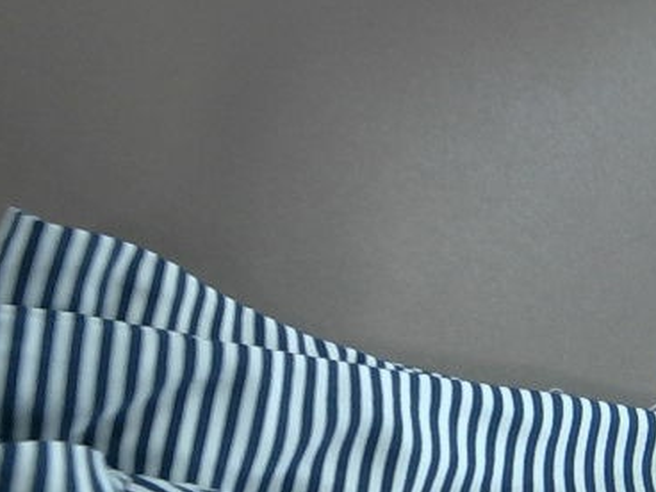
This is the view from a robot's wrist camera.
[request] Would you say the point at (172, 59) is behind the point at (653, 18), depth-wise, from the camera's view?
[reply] No.
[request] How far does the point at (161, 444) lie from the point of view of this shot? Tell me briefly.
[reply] The camera is 19.5 cm from the point at (161, 444).
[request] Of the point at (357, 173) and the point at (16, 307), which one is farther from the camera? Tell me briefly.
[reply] The point at (357, 173) is the farther one.
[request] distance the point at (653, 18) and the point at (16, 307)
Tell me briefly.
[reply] I get 22.6 cm.
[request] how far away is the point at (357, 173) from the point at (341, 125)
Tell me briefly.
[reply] 1.5 cm
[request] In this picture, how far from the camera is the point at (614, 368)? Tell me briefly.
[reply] Depth: 25.5 cm.
